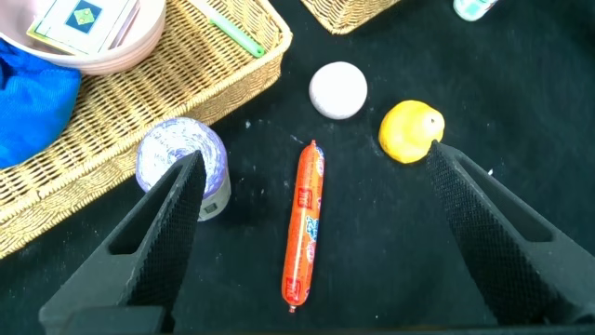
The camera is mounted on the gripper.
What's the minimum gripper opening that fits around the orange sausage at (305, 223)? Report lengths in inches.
1.2 in
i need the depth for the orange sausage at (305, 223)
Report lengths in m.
0.302 m
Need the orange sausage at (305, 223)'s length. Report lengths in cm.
17.5 cm
